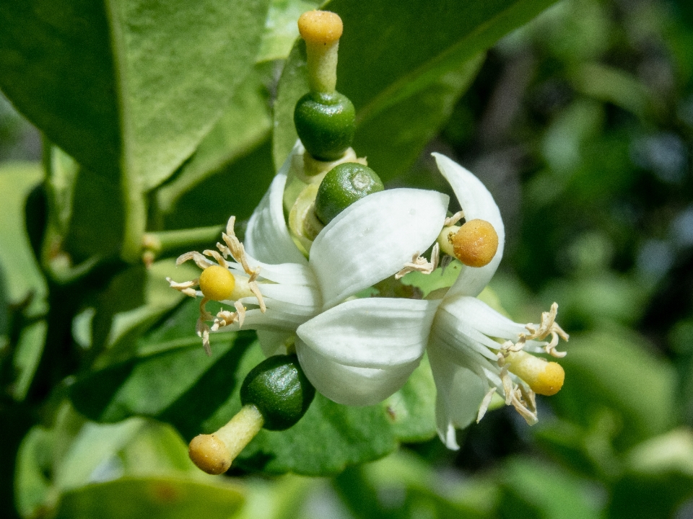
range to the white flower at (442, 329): 3.5 in
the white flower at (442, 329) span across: 0.8 in
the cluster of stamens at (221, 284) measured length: 0.4 in
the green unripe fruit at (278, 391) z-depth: 3.3 in
